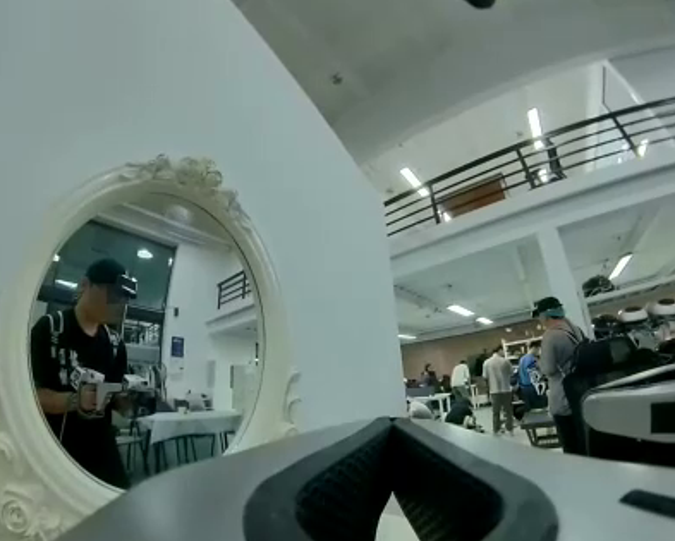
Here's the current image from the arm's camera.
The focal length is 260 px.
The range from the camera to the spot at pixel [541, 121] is 11.5 feet.
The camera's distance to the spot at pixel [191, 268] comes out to 1.7 feet.
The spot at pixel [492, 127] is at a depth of 12.7 feet.
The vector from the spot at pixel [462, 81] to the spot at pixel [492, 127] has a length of 3.5 feet.
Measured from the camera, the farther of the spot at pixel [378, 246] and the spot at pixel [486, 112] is the spot at pixel [486, 112].
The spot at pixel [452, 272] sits 10.8 feet from the camera.
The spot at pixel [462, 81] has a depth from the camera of 10.9 feet.
